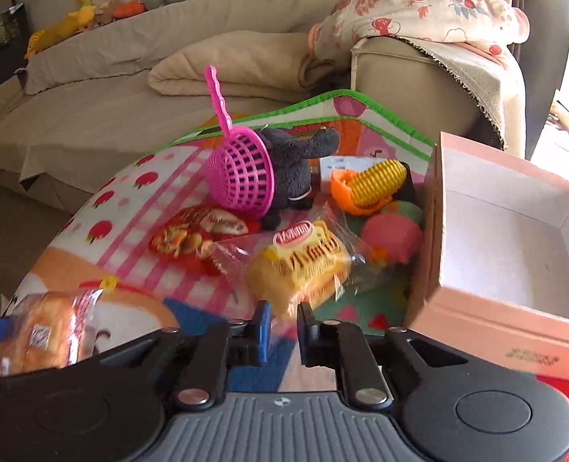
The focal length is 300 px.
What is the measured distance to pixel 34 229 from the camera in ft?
3.473

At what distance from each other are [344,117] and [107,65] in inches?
54.42

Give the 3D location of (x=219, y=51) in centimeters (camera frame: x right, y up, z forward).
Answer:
(-17.2, 48.1, 68.8)

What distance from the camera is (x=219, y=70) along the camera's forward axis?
63.1cm

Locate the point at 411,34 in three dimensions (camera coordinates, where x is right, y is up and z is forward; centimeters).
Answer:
(19.1, 29.7, 35.3)

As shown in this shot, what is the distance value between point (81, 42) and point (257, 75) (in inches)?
53.46

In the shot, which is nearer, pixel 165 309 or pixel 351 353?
pixel 351 353

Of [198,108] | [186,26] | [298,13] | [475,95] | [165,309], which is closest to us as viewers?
[165,309]

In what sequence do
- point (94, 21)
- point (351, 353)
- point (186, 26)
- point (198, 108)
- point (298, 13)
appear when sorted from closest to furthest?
1. point (351, 353)
2. point (198, 108)
3. point (298, 13)
4. point (186, 26)
5. point (94, 21)

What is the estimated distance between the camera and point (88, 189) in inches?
30.36

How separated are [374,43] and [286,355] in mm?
434

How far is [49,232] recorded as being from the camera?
103.6 cm

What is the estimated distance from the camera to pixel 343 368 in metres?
0.068

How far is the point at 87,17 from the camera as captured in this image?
111.9 centimetres

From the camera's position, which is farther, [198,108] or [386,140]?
[198,108]

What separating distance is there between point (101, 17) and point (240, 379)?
5.881 ft

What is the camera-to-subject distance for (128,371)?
0.195 feet

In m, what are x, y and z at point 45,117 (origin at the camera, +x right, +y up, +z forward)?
(-1.080, 0.521, 0.971)

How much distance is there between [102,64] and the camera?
3.770 ft

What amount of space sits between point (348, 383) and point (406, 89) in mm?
386

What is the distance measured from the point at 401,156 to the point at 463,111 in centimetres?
11.1

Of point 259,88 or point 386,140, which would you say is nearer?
point 386,140

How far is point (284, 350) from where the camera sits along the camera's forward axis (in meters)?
0.211
